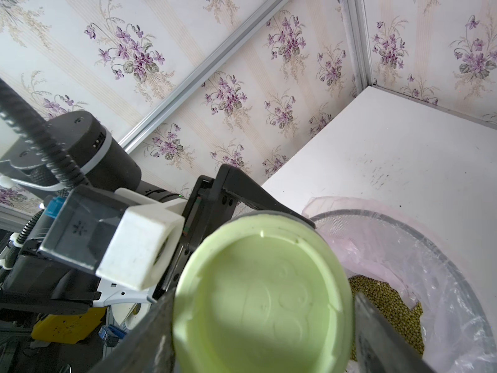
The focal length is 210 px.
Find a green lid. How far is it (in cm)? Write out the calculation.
Position in the image: (262, 314)
Edge pixels: (175, 292), (350, 292)
Span in pixels = 350 - 175 = 175 px
True span ≈ 7.1 cm
Distance = focal length · true span / span in pixels = 210 · 7.1 / 175 = 8.5 cm
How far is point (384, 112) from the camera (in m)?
0.663
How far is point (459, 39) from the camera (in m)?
0.475
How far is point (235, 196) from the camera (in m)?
0.180
